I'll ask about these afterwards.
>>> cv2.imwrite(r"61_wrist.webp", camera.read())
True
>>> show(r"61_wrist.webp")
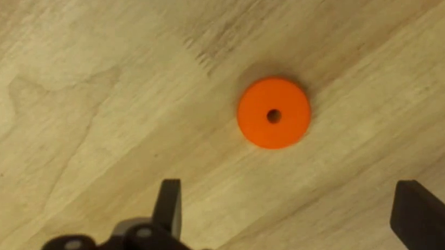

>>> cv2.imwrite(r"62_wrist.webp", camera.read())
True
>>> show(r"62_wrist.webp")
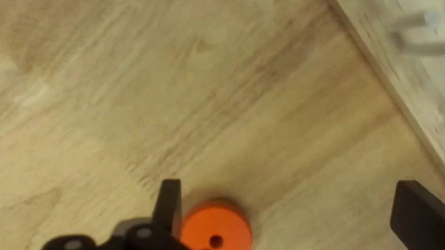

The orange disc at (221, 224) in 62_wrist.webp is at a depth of 19.5 centimetres.
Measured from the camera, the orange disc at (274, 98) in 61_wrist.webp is 19.6 centimetres away.
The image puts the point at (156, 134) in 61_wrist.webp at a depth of 21.6 centimetres.
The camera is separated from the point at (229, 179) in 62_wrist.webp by 20.2 centimetres.
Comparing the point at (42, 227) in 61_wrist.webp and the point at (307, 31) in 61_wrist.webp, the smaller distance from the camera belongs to the point at (307, 31) in 61_wrist.webp.
